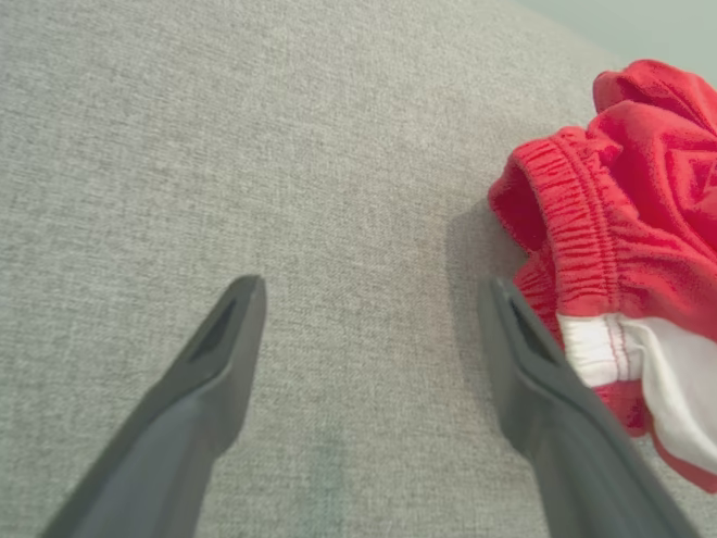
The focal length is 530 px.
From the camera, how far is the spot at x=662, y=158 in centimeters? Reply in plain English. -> Estimated at 15.3 centimetres.
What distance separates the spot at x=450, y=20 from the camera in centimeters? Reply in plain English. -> Around 30.3 centimetres.
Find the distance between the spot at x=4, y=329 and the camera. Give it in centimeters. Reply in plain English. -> Maybe 11.9 centimetres.
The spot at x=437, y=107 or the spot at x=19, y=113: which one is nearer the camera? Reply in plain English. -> The spot at x=19, y=113, by the look of it.
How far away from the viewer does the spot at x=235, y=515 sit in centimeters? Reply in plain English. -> I'd estimate 12.5 centimetres.
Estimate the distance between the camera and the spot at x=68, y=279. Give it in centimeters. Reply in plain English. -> Its depth is about 13.1 centimetres.
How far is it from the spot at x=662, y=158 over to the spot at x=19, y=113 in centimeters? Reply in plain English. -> That's roughly 18.4 centimetres.
